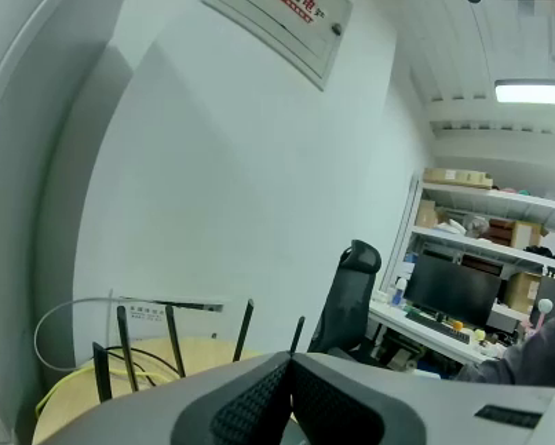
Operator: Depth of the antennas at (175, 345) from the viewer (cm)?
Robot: 23.8 centimetres.
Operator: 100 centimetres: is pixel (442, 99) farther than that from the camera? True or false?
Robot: True.
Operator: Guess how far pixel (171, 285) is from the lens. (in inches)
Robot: 19.6 inches.
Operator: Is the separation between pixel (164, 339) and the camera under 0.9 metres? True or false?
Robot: True.
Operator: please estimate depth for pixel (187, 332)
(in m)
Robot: 0.502 metres.
